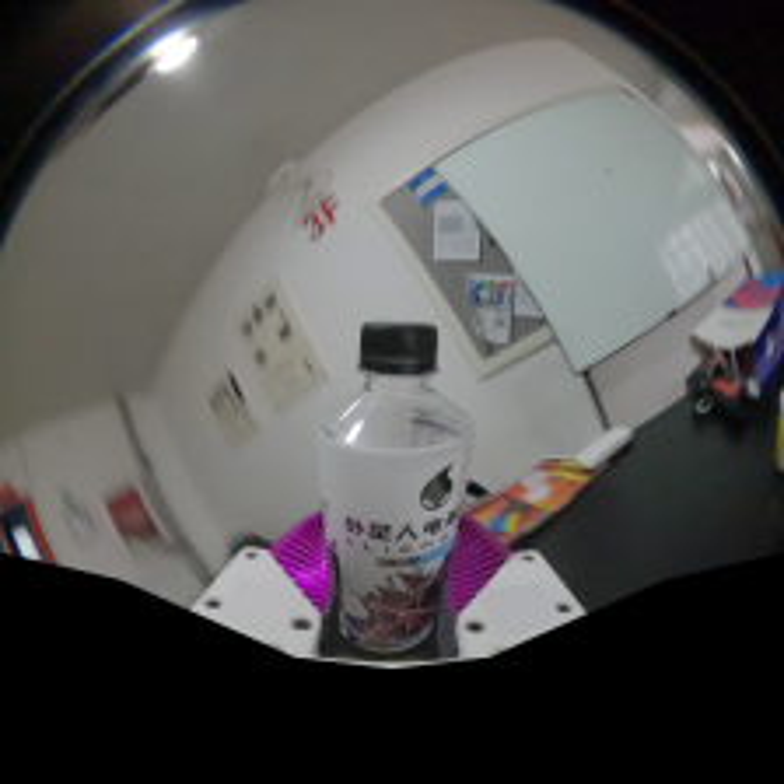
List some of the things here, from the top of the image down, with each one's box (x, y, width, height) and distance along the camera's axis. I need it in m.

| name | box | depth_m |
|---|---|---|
| gray bulletin board | [382, 182, 171, 196] | 1.308 |
| white paper sheet | [434, 200, 46, 62] | 1.238 |
| white paper sheet | [466, 273, 48, 73] | 1.247 |
| white paper sheet | [514, 276, 28, 42] | 1.195 |

